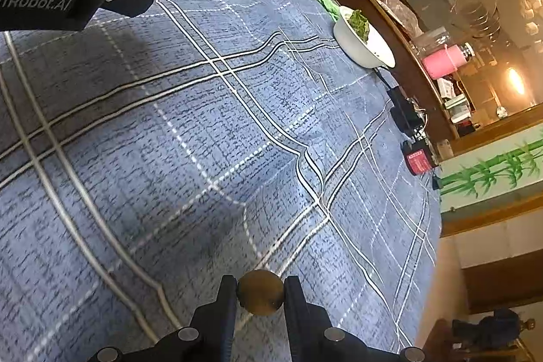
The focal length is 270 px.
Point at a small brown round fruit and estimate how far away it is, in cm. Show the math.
Position in the image: (260, 289)
Endpoints: (260, 269), (260, 315)
Span in the image = 315 - 269 = 46 px
Physical span: about 2.0 cm
Depth = focal length * physical span / span in the image = 270 * 2.0 / 46 = 11.7 cm
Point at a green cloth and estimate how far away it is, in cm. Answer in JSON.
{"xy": [325, 1], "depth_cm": 42.7}
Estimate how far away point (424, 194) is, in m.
0.400
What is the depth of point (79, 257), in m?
0.105
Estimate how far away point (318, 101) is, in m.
0.275
